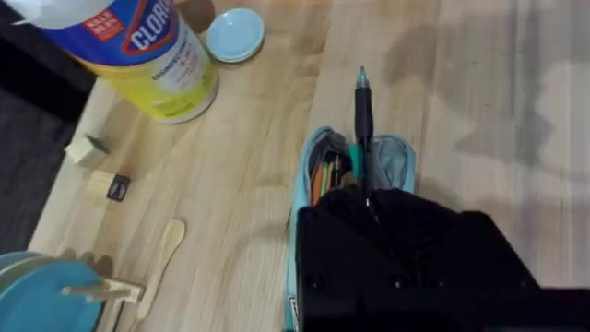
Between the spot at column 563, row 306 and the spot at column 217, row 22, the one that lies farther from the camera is the spot at column 217, row 22.
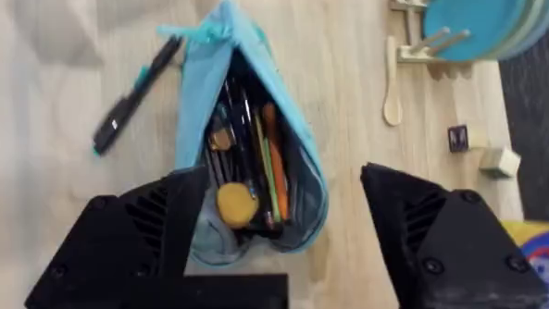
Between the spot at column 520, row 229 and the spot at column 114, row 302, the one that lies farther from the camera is the spot at column 520, row 229.
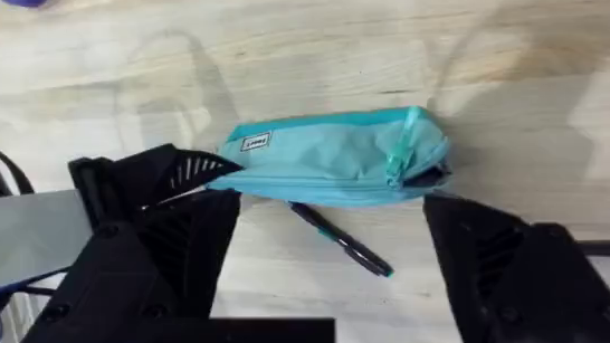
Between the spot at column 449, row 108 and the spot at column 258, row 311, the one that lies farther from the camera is the spot at column 258, row 311.
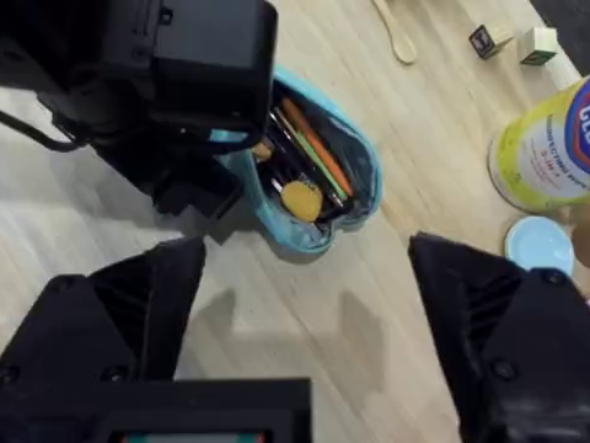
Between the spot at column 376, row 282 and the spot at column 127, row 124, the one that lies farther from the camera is the spot at column 376, row 282.
